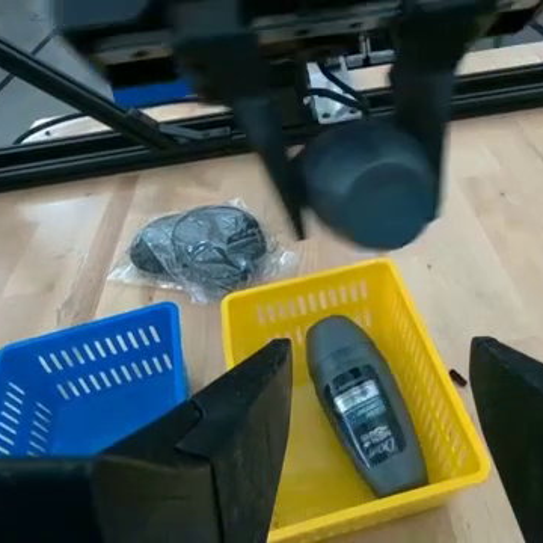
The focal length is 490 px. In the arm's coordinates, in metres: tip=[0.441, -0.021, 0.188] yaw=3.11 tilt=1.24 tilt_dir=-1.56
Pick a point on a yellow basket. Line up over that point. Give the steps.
Yellow basket: pixel (444, 383)
Going straight down, the gripper lands: below the picture
Error right in the picture ≈ 0.029 m
Error up in the picture ≈ 0.085 m
Picture right, in the arm's axes = (cos(yaw), sin(yaw)) = (cos(3.11), sin(3.11)) = (-1.000, 0.032)
Picture up, in the arm's axes = (-sin(yaw), cos(yaw)) = (-0.032, -1.000)
Move = error right × picture right + error up × picture up = 0.029 × (-1.000, 0.032) + 0.085 × (-0.032, -1.000) = (-0.032, -0.084) m
Target = tip + move = (0.441, -0.021) + (-0.032, -0.084) = (0.409, -0.105) m
Distance to move = √((-0.032)² + (-0.084)²) = 0.090 m
Lined up before the move (within 0.02 m)? 0.090 ≥ 0.02, so no
